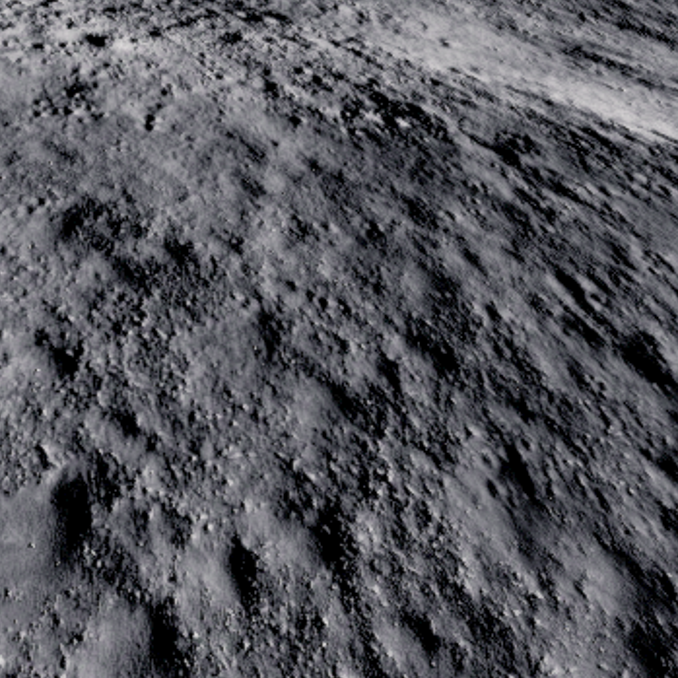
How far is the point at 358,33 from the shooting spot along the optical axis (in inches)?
1207

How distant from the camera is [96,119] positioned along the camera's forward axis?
13.5m

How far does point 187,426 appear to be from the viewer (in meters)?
7.76

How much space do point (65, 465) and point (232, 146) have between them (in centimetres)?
949

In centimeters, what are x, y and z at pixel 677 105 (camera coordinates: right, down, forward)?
(1520, -1076, 3269)

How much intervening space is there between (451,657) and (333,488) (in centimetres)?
220

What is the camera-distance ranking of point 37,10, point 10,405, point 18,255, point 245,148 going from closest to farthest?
point 10,405 < point 18,255 < point 245,148 < point 37,10

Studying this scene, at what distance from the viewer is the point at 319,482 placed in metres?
7.75

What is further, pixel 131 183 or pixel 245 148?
pixel 245 148

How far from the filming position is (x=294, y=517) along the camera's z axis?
7.28 metres

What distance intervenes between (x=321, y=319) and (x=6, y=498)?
556cm

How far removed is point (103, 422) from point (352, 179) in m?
8.99

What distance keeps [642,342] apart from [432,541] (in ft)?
21.2

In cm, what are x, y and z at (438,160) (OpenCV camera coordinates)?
(232, -448, 1657)

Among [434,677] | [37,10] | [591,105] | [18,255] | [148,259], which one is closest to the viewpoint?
[434,677]

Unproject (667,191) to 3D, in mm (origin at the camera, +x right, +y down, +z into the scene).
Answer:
(8459, -3885, 18591)

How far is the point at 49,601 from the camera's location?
567 centimetres

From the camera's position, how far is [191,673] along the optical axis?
5.68 m

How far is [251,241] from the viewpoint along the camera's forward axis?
11.4 metres

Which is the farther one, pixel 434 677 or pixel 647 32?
pixel 647 32

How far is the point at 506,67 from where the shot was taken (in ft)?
105

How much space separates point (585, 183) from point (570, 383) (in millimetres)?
8919
